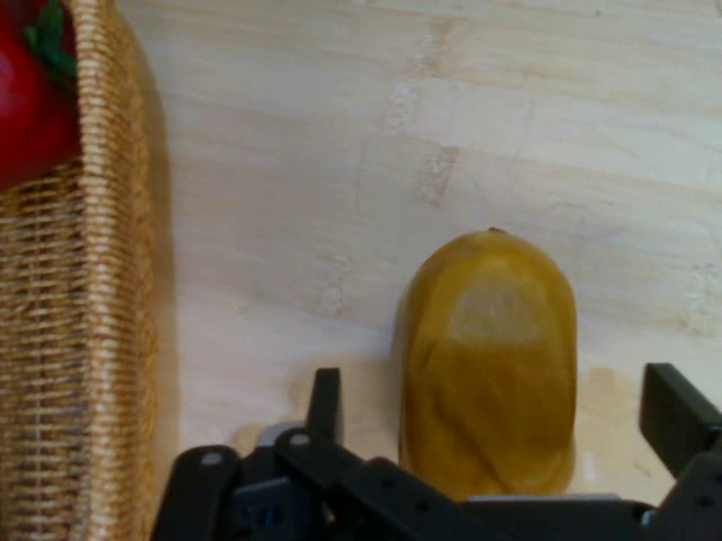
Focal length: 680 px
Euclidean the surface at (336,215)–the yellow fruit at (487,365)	9.4 cm.
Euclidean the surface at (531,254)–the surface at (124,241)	11.5 cm.
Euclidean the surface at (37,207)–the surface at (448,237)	16.1 cm.
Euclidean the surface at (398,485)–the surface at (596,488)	13.9 cm.
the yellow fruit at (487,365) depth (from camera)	18.3 cm.
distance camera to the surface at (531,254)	19.4 cm.
